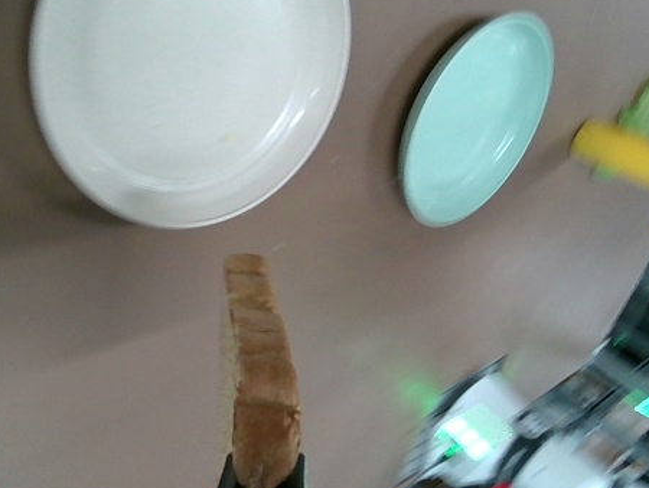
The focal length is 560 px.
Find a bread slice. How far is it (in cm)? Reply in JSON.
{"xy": [260, 374], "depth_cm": 14.2}
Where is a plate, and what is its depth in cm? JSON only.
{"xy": [189, 54], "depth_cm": 32.8}
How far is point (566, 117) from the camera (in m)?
0.699
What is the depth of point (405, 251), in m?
0.621
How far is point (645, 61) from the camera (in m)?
0.763
